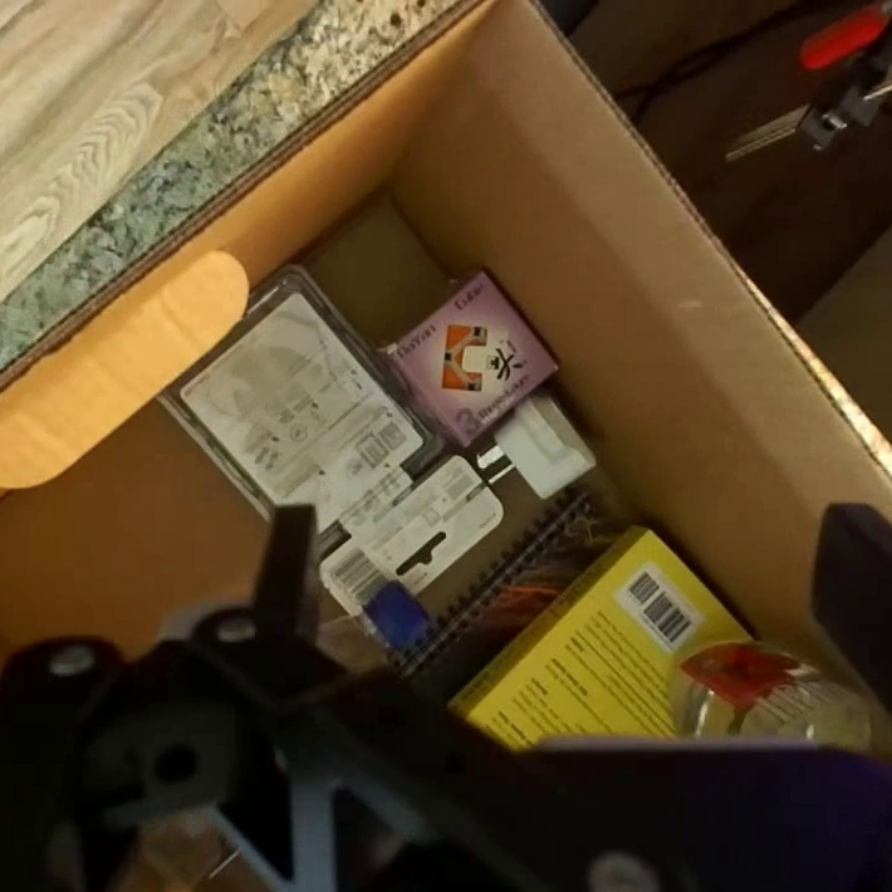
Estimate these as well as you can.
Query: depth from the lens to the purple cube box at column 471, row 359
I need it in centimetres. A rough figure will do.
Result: ~44 centimetres
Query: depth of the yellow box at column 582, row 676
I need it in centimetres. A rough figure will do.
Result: ~49 centimetres
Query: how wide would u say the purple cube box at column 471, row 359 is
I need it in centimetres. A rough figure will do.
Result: ~6 centimetres
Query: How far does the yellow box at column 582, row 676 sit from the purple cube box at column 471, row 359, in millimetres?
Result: ~179 millimetres
